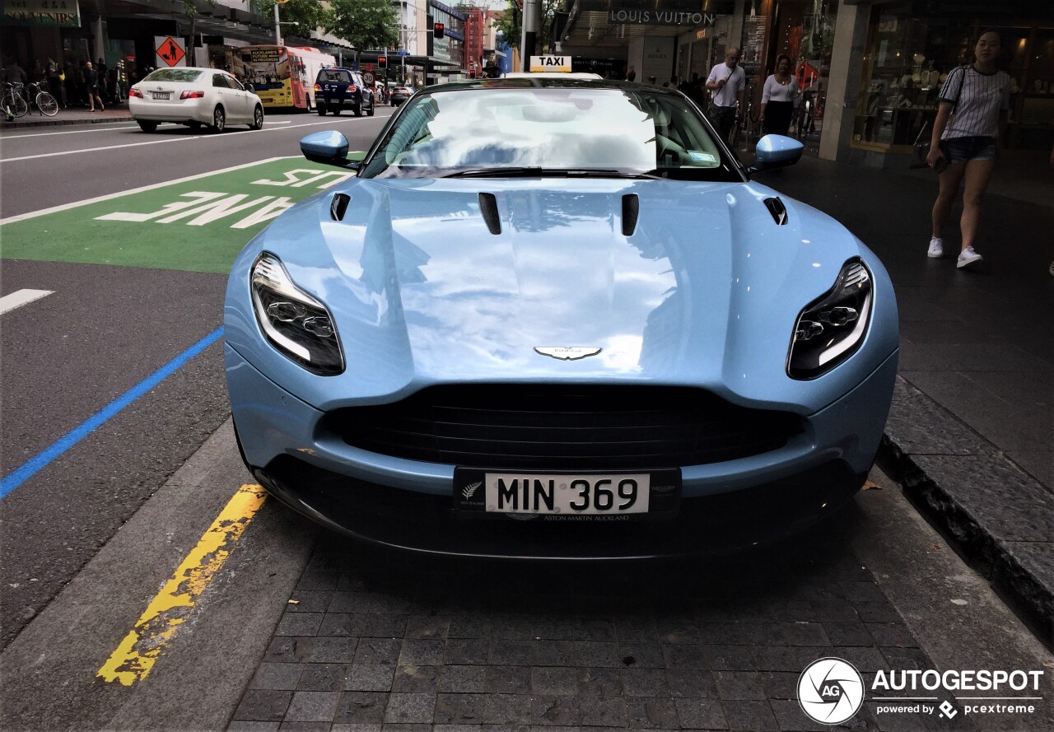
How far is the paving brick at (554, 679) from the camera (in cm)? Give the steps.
Edges: (531, 681), (576, 681)
Actual size ≈ 11.0 cm
Size in the image = 576 - 531 = 45 px
Focal length ≈ 860 px
Depth = focal length · actual size / size in the image = 860 · 11.0 / 45 = 210.2 cm
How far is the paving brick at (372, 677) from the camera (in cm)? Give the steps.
Edges: (346, 679), (392, 679)
Actual size ≈ 11.1 cm
Size in the image = 392 - 346 = 46 px
Depth = focal length · actual size / size in the image = 860 · 11.1 / 46 = 207.5 cm
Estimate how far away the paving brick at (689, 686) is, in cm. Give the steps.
Edges: (668, 684), (715, 684)
Actual size ≈ 11.3 cm
Size in the image = 715 - 668 = 47 px
Depth = focal length · actual size / size in the image = 860 · 11.3 / 47 = 206.8 cm
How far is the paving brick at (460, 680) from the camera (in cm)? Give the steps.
Edges: (441, 677), (485, 678)
Actual size ≈ 10.6 cm
Size in the image = √((485 - 441)² + (678 - 677)²) = 44 px
Depth = focal length · actual size / size in the image = 860 · 10.6 / 44 = 207.2 cm
